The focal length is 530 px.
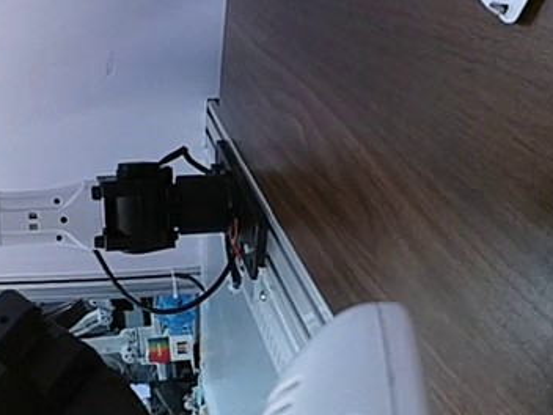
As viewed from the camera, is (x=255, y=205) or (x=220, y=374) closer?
(x=255, y=205)

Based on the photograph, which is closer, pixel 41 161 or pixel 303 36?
pixel 303 36

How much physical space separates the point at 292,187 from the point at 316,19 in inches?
5.09

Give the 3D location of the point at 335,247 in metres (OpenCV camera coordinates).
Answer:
(0.037, 0.026, 0.338)

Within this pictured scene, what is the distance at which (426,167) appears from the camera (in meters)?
0.230

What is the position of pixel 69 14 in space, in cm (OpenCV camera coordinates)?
(-26.5, -23.7, 61.0)

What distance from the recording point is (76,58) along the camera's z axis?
0.641 metres

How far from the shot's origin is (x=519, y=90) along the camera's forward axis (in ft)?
0.553

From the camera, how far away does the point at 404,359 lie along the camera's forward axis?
3.10 inches

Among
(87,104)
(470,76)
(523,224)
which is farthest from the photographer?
(87,104)

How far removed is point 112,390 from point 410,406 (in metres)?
0.094

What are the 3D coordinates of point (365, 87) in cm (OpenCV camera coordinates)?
(4.8, -6.5, 28.0)

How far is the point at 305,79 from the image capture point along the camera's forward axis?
1.211ft

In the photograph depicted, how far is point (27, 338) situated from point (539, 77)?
0.176 meters

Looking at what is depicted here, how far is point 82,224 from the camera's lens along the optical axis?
1.574 feet

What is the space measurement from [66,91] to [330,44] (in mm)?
463

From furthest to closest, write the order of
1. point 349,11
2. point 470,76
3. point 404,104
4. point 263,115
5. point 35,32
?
point 35,32
point 263,115
point 349,11
point 404,104
point 470,76

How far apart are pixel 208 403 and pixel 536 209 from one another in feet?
2.870

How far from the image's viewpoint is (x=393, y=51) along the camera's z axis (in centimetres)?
24.8

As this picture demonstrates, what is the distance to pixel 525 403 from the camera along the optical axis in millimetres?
173

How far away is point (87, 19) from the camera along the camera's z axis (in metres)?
0.619

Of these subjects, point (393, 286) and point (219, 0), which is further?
point (219, 0)
